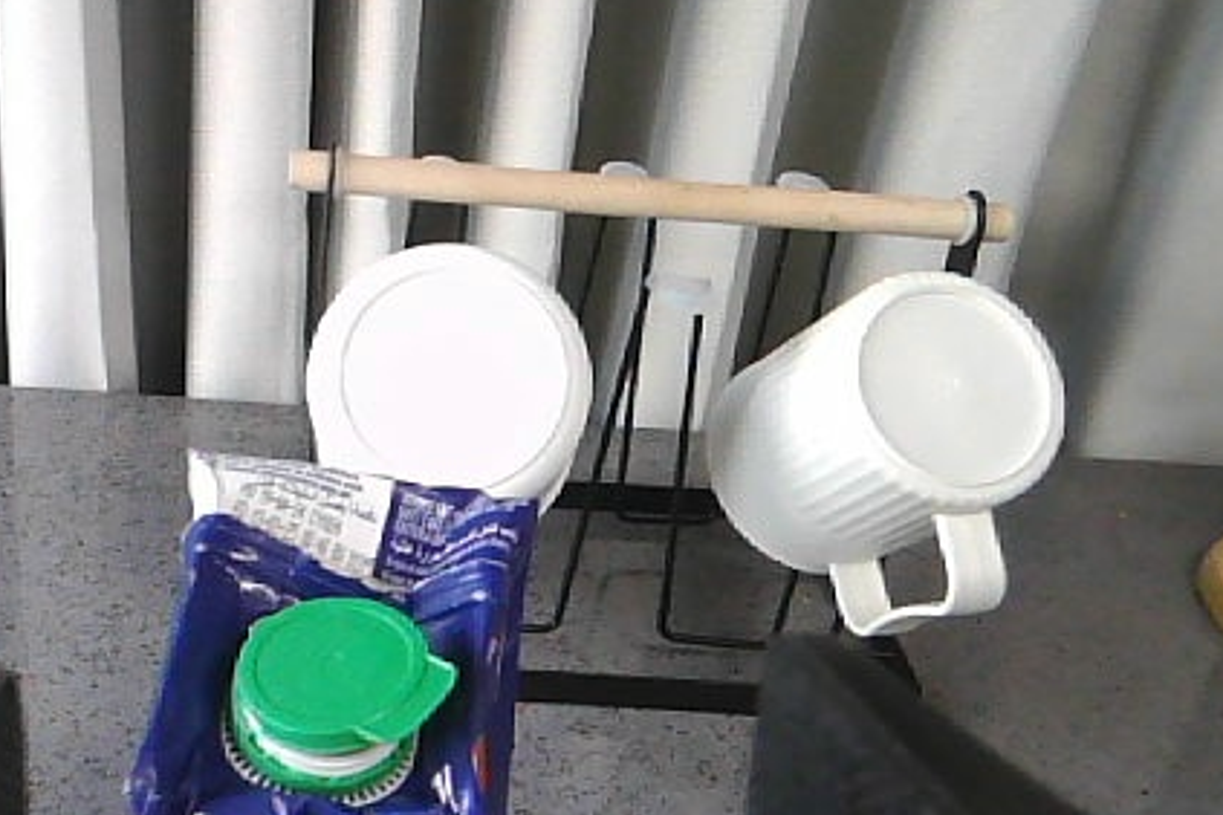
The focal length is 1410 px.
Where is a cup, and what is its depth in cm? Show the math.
Position in the image: (906, 411)
Opposite edges: (770, 554), (1054, 364)
Apparent size = √((1054 - 770)² + (554 - 364)²) = 342 px
Actual size ≈ 11.1 cm
Depth = focal length · actual size / apparent size = 1410 · 11.1 / 342 = 45.8 cm
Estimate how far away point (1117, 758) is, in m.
0.516
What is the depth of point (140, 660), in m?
0.505
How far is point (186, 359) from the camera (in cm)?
67.8
